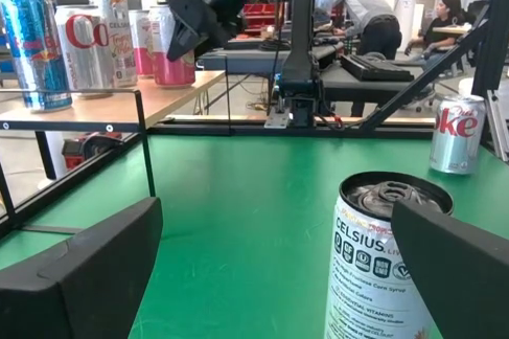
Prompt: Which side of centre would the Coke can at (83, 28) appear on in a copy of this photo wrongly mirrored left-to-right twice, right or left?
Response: Left.

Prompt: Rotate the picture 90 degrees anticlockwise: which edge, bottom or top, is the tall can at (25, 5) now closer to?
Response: Bottom.

